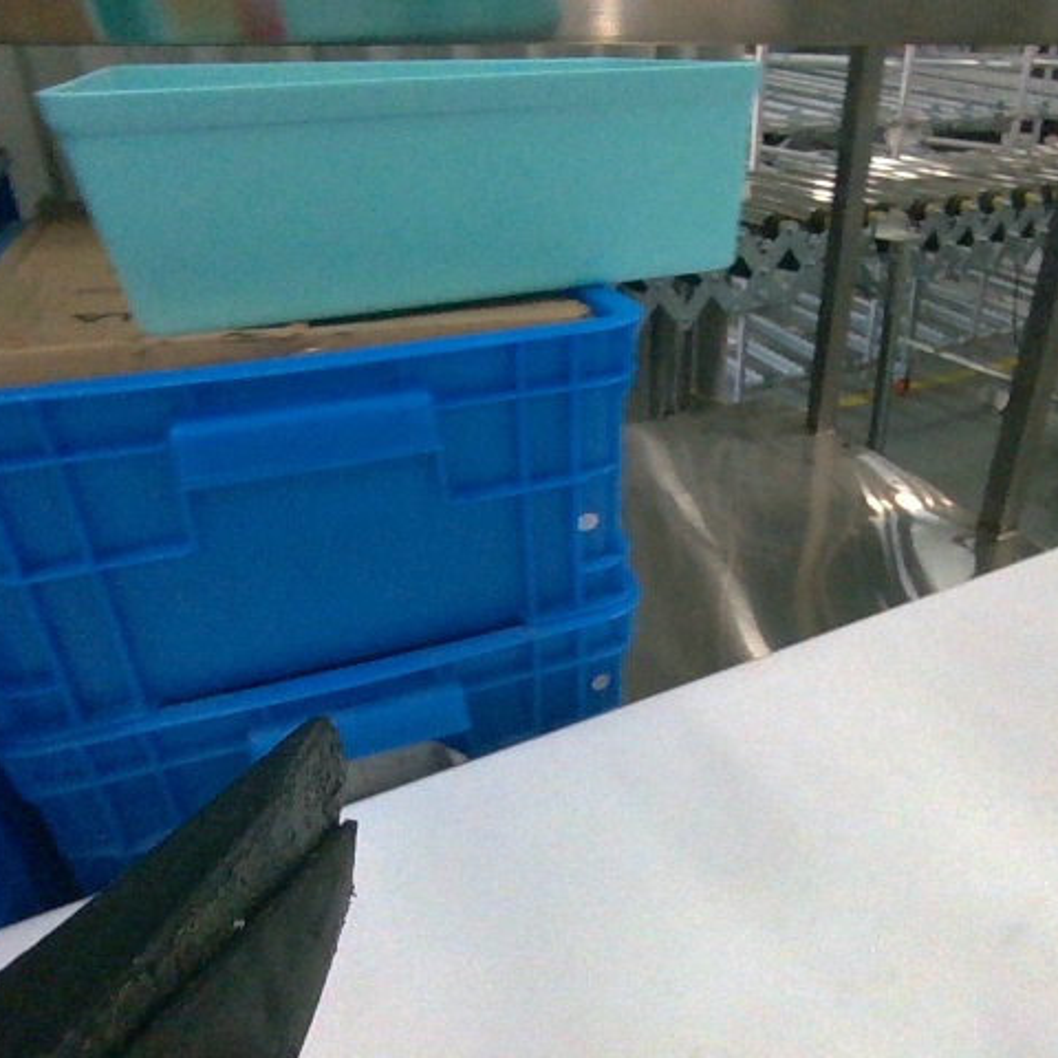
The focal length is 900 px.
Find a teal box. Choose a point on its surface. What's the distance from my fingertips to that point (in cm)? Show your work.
Where the fingertips would meet: pixel (721, 750), depth: about 10.0 cm
Teal box: pixel (402, 177), depth: about 43.6 cm
Ahead = object depth - fingertip depth = 43.6 - 10.0 = 33.6 cm
Right of the fingertips: about -12.7 cm
Down from the fingertips: about -20.5 cm
Total distance = sqrt(ahead^2 + right^2 + down^2) = sqrt(33.6^2 + (-12.7)^2 + (-20.5)^2) = 41.4 cm
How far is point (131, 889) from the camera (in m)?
0.073
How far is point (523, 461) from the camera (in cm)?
46.9
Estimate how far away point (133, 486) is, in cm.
39.6
